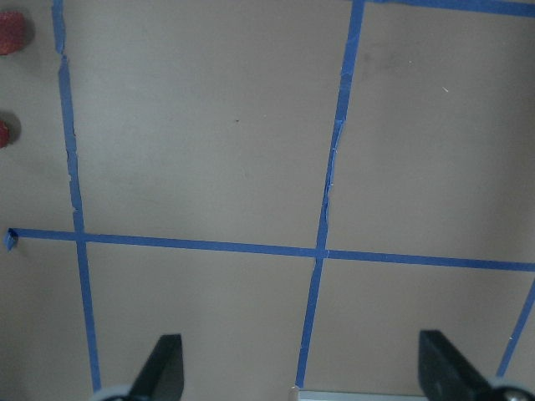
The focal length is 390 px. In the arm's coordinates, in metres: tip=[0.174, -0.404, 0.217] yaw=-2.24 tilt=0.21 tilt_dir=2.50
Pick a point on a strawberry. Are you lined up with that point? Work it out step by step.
Strawberry: pixel (12, 20)
Going straight down, the gripper lands at: (281, 189)
Offset right in the image ≈ -0.210 m
Offset up in the image ≈ 0.151 m
Image right, in the arm's axes = (cos(yaw), sin(yaw)) = (cos(-2.24), sin(-2.24)) = (-0.620, -0.784)
Image up, in the arm's axes = (-sin(yaw), cos(yaw)) = (0.784, -0.620)
Move = offset right * image right + offset up * image up = -0.210 * (-0.620, -0.784) + 0.151 * (0.784, -0.620) = (0.249, 0.071) m
Target = tip + move = (0.174, -0.404) + (0.249, 0.071) = (0.423, -0.333) m
Length of the move = sqrt(0.249^2 + 0.071^2) = 0.259 m
Lined up (within 0.02 m)? 0.259 >= 0.02, so no
